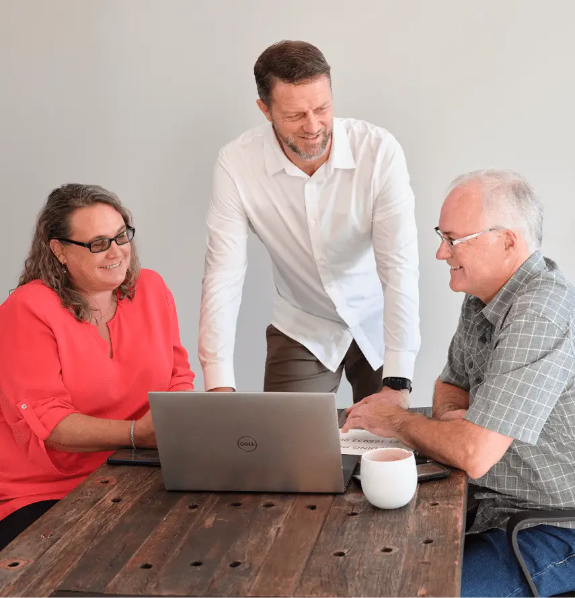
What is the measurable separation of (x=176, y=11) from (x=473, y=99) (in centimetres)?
119

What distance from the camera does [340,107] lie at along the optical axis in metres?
3.05

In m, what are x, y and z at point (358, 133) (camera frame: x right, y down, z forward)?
(0.23, -0.53, 2.54)

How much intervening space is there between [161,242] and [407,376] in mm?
1372

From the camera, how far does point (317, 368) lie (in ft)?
9.05

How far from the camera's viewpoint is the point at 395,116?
3.02 meters

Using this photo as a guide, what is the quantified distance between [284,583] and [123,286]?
129cm

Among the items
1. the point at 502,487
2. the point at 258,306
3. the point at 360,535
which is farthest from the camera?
the point at 258,306

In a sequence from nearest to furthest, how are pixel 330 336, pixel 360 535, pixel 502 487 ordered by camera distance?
1. pixel 360 535
2. pixel 502 487
3. pixel 330 336

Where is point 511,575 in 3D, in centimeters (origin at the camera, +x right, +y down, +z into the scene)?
(46, 57, 162)

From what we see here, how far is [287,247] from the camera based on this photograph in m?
2.68

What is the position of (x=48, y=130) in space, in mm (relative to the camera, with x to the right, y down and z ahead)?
(-990, -698, 3266)

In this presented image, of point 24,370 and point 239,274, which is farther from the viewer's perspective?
point 239,274

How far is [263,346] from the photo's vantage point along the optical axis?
334cm

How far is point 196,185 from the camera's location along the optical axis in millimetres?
3207

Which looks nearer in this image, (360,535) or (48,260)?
(360,535)

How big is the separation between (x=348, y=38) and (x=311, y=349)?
1.20 m

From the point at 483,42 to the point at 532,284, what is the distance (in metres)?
1.49

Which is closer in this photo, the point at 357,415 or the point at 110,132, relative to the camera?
the point at 357,415

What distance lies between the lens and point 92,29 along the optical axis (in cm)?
315

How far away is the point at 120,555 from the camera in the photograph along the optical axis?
1.37m

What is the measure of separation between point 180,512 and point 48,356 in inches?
28.6

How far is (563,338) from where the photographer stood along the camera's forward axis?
5.43 feet
